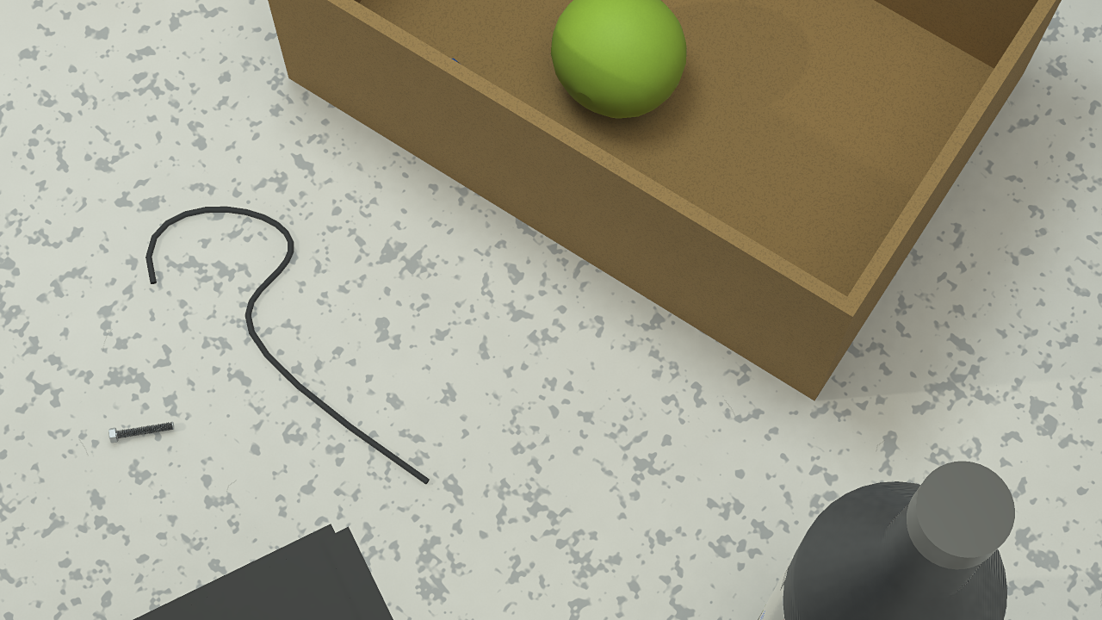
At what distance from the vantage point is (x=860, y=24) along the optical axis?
0.996 meters

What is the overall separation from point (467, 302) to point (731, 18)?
0.196 m

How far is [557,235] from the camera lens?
3.118 ft

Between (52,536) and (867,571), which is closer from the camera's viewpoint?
(867,571)

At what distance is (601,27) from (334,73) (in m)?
0.127

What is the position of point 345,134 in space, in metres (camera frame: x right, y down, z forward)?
(-0.100, -0.085, 0.978)

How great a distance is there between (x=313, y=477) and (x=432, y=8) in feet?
0.799

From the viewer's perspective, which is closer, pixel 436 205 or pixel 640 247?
pixel 640 247

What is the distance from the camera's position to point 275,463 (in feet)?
3.030

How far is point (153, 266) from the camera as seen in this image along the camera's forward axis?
95.3 centimetres

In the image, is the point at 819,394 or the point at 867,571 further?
the point at 819,394

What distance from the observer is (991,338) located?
0.945m

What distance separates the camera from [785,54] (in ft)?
3.248

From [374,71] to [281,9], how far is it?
0.167 ft

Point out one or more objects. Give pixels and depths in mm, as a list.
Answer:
- bolt [139, 430]: 923 mm

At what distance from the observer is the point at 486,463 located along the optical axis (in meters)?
0.924

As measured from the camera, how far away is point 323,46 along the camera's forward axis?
0.919 m

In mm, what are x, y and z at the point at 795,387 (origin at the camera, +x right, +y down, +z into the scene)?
(113, 36, 935)
